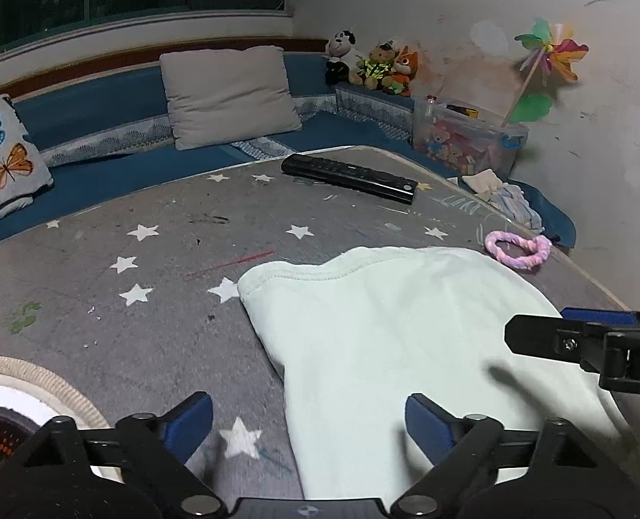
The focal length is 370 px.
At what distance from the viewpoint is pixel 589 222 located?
1170 millimetres

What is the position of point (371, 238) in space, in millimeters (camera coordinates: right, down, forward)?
(48, -20, 345)

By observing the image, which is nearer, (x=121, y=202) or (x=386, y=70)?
(x=121, y=202)

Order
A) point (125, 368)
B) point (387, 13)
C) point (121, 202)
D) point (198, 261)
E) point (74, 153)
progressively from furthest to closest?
point (387, 13) > point (74, 153) > point (121, 202) > point (198, 261) > point (125, 368)

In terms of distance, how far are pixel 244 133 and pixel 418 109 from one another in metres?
0.753

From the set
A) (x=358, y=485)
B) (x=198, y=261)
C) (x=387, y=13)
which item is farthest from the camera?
(x=387, y=13)

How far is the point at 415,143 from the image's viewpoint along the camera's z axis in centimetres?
150.1

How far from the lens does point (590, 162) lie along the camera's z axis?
3.608 feet

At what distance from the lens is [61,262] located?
28.1 centimetres

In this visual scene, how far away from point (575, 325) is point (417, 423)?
0.242 feet

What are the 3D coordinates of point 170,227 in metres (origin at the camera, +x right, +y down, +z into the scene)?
(-0.142, -0.033, 0.335)

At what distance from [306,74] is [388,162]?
155.7cm

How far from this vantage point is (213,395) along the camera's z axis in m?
0.194

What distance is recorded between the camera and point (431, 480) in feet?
0.211

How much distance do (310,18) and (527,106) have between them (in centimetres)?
167.2

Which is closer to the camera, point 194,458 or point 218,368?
point 194,458

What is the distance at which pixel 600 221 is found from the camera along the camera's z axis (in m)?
1.128

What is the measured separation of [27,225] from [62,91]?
67.2cm

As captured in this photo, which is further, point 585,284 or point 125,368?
point 585,284

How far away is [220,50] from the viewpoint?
1.455 m

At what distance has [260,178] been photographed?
17.26 inches

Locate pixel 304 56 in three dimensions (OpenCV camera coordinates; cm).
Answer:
(-7.4, -109.3, 177.6)

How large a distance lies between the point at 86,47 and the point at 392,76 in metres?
1.726
